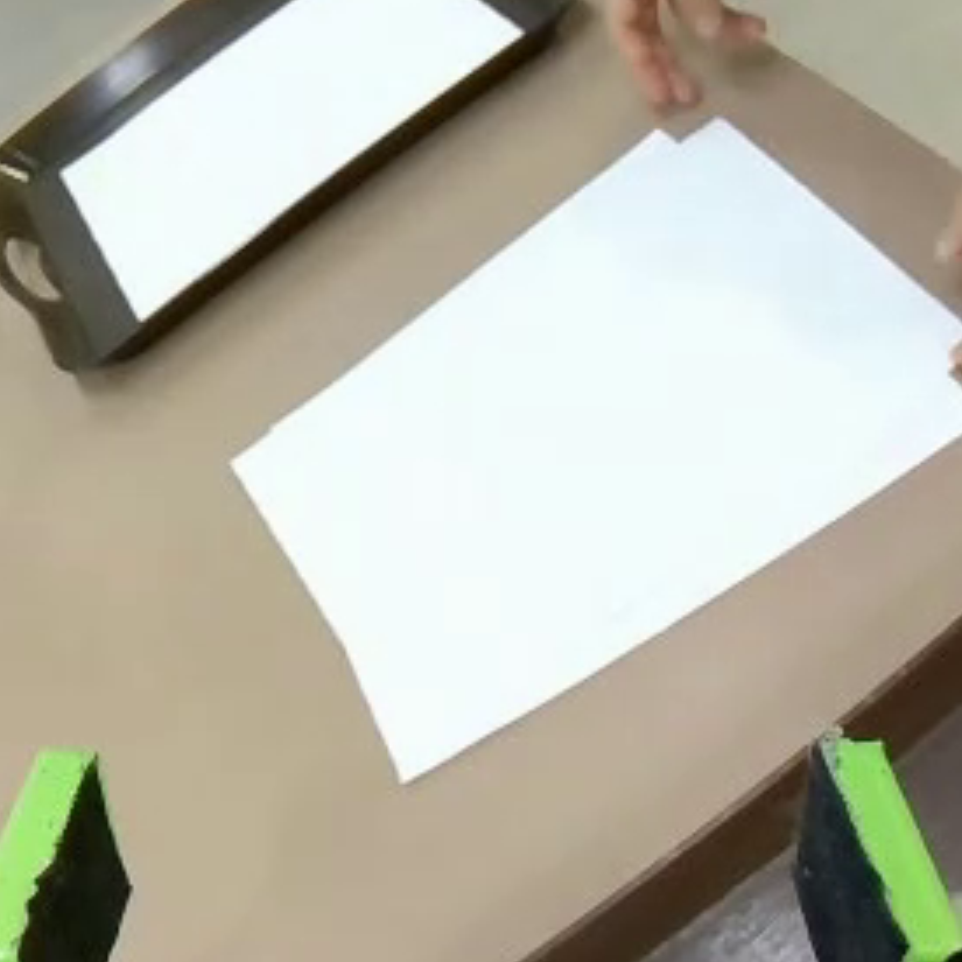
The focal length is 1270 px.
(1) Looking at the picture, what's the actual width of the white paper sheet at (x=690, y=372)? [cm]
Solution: About 31.6 centimetres.
